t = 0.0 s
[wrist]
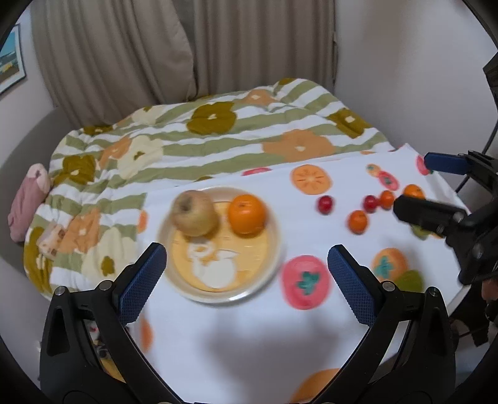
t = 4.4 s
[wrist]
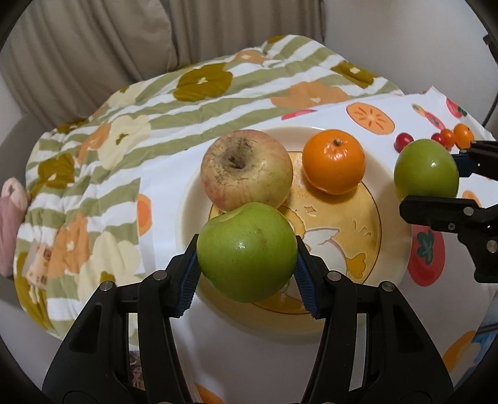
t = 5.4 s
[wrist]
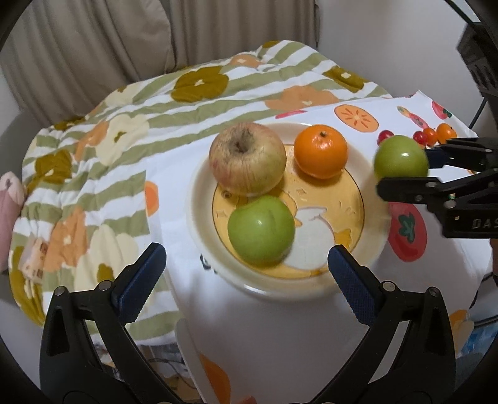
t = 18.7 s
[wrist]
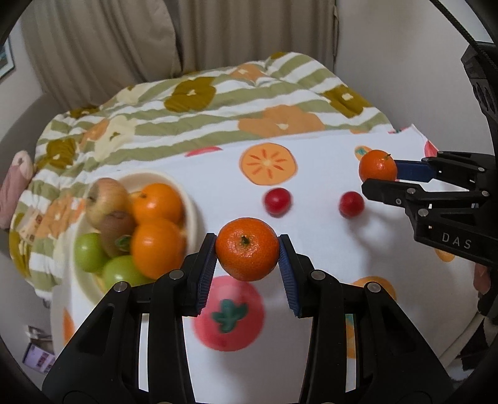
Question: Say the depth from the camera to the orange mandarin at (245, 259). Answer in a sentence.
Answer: I'd say 3.8 inches.

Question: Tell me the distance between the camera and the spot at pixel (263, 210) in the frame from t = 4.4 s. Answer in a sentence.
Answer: I'd say 3.8 inches.

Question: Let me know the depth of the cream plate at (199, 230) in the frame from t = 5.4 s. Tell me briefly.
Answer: Approximately 6.1 inches.

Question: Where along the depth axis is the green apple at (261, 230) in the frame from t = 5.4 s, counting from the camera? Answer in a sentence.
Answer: The depth is 5.3 inches.

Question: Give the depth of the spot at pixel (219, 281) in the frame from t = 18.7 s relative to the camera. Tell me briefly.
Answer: Maybe 7.2 inches.

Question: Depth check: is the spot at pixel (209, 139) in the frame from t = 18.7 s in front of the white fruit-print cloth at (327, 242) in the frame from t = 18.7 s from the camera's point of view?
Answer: no

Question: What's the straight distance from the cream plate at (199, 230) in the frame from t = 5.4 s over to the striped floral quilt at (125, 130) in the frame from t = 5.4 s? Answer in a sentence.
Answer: The distance is about 27.0 inches.

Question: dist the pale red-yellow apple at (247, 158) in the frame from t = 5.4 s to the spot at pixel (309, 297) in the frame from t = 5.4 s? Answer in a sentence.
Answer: It comes to 4.6 inches.

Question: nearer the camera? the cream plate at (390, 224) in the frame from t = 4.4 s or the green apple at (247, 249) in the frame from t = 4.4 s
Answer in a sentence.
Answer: The green apple is closer.

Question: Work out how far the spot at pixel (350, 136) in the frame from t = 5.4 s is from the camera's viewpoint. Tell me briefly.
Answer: 9.9 inches.

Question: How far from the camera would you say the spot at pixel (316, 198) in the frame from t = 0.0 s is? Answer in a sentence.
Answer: The camera is 13.4 inches from the spot at pixel (316, 198) in the frame from t = 0.0 s.

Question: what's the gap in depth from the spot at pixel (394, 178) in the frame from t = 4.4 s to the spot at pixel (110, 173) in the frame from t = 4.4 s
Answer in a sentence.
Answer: Depth difference is 16.8 inches.

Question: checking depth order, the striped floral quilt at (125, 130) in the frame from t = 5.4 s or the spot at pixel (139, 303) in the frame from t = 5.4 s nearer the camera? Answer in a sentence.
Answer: The spot at pixel (139, 303) in the frame from t = 5.4 s is nearer.

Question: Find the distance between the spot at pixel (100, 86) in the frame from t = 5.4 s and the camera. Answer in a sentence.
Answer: I'd say 30.5 inches.

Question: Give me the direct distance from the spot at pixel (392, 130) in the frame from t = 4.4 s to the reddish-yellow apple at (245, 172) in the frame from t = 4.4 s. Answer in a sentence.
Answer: I'd say 10.0 inches.

